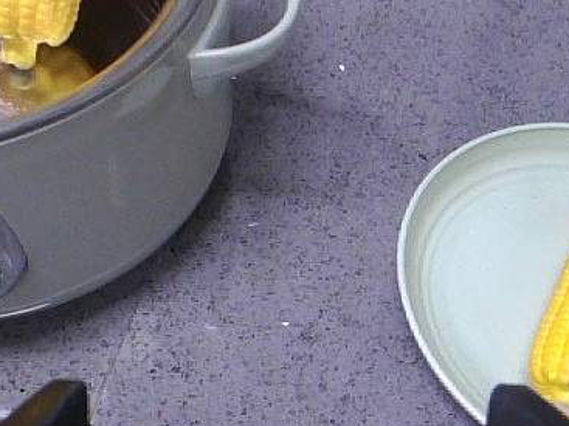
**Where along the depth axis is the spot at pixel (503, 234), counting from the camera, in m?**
0.399 meters.

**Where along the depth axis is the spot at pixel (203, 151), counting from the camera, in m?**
0.350 meters.

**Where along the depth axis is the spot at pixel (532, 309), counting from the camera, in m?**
0.377 meters.

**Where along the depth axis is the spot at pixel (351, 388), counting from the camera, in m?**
0.355 meters.

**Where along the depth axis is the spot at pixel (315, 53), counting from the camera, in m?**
0.482 meters.

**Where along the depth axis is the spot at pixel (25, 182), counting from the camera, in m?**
0.274 meters.

